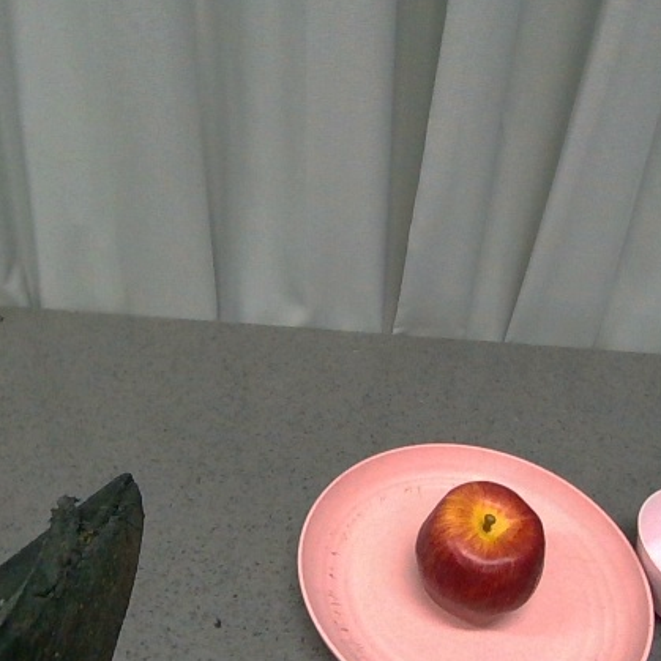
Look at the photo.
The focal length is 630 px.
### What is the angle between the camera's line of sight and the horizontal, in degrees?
29

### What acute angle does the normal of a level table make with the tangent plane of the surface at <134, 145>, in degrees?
4

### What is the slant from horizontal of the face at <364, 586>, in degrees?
4

